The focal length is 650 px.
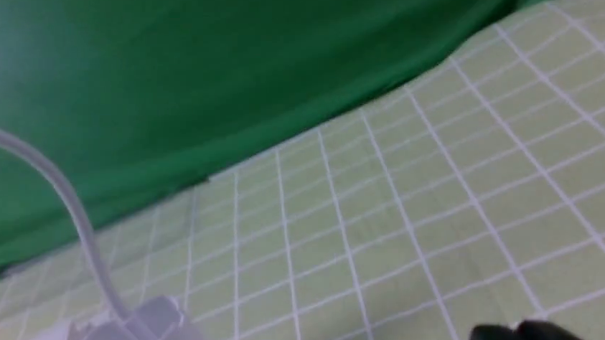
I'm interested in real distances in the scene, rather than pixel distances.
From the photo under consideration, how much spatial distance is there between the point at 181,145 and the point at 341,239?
0.862 ft

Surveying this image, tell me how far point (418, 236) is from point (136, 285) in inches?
10.58

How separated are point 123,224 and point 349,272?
323 millimetres

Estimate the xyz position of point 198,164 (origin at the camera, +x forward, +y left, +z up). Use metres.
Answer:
(0.693, 0.111, 0.006)

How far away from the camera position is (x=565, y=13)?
1.973ft

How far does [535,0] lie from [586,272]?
0.355 m

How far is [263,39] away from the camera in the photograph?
2.119ft

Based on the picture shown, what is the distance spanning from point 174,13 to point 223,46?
56 millimetres

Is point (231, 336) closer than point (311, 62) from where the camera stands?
Yes

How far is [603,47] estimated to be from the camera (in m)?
0.544

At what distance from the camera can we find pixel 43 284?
2.192 ft

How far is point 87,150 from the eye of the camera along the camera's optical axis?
68.8 centimetres

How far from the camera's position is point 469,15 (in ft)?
2.119

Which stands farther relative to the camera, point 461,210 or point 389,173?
point 389,173

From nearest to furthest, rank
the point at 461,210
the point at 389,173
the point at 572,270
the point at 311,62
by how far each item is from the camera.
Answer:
1. the point at 572,270
2. the point at 461,210
3. the point at 389,173
4. the point at 311,62

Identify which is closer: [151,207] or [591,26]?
[591,26]

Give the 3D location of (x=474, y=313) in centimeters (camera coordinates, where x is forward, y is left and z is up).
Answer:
(38.5, -10.1, -8.5)

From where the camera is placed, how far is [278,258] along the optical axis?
521mm

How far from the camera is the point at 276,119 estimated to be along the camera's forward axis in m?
0.680

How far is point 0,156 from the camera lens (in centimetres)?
69.0

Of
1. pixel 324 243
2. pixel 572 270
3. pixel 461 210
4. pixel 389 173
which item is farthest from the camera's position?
pixel 389 173

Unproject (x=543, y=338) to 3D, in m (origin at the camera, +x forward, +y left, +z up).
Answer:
(0.100, -0.037, -0.026)

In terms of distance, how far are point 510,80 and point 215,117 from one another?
29.1 cm
